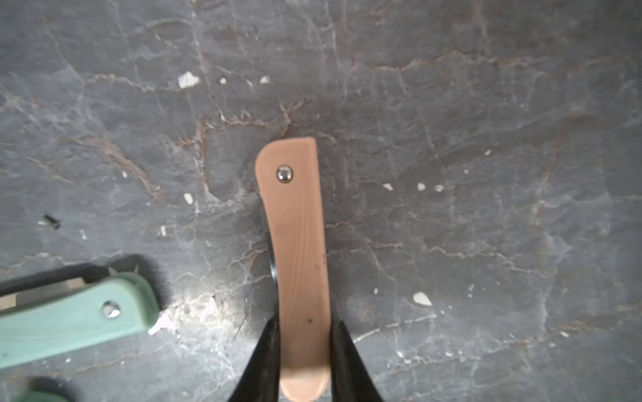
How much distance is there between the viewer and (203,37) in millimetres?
73

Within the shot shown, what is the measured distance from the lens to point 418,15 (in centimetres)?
7.6

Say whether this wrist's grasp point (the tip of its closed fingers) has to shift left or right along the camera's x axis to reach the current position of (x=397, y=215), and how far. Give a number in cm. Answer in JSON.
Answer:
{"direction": "right", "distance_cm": 3.4}

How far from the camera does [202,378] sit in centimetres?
9.8

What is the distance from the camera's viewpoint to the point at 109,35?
72mm

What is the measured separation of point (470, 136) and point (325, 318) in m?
0.08

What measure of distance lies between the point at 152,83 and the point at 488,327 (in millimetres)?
164

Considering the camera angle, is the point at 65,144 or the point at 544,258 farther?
the point at 544,258

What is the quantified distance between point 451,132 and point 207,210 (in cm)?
9.5

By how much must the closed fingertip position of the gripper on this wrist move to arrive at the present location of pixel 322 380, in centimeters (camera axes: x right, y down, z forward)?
(0.4, 1.2, -1.1)

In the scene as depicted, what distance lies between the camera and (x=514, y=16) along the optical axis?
77 millimetres

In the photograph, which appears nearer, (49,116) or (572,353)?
(49,116)

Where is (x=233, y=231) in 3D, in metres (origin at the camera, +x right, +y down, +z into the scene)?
(-0.029, 0.011, 0.086)

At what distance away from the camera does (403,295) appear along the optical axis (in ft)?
0.32

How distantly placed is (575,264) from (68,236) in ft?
0.68

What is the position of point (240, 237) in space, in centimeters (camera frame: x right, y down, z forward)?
(-2.7, 1.3, 8.7)

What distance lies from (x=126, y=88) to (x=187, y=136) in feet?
0.08

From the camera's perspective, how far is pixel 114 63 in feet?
0.24

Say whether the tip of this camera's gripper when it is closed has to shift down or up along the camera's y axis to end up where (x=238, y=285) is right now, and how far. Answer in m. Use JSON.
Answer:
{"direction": "up", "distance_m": 0.019}

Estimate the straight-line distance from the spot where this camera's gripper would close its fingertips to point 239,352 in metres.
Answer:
0.03

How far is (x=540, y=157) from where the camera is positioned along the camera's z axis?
8.8 cm

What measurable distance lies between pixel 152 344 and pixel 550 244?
17.3 cm

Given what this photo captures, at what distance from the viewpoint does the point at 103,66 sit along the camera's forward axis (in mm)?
73

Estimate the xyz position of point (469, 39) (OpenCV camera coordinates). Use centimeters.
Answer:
(5.6, -5.2, 7.8)
